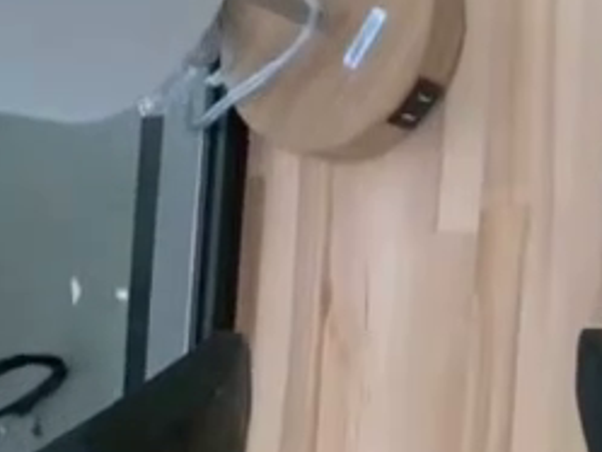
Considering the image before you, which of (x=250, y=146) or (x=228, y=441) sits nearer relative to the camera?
(x=228, y=441)

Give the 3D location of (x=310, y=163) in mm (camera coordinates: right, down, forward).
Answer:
(6, -36, 449)

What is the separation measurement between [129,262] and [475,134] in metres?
1.66

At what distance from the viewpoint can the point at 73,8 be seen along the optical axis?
23.2 centimetres

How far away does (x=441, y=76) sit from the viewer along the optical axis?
387mm

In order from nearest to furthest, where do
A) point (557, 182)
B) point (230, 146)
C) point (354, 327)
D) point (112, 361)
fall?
1. point (557, 182)
2. point (354, 327)
3. point (230, 146)
4. point (112, 361)

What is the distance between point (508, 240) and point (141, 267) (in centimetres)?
163.4

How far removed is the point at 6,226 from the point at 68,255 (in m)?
0.31

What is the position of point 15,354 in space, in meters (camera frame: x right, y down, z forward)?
(-0.796, 0.360, 2.240)

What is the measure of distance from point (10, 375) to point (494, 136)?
81.20 inches

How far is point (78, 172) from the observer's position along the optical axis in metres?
2.10

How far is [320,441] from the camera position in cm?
43.5

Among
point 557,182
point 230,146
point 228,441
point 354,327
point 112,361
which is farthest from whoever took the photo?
point 112,361

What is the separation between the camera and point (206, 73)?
0.46 m

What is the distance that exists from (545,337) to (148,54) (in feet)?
0.72

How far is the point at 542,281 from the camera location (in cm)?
36.1

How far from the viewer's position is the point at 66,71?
251mm

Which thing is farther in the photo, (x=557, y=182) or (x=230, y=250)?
(x=230, y=250)

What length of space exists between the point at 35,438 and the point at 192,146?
1911 millimetres

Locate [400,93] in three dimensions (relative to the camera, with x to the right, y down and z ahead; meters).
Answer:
(0.049, -0.064, 0.379)

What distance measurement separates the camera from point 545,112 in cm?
36.4

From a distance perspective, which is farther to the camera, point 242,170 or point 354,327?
point 242,170

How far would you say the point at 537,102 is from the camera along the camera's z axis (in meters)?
0.37
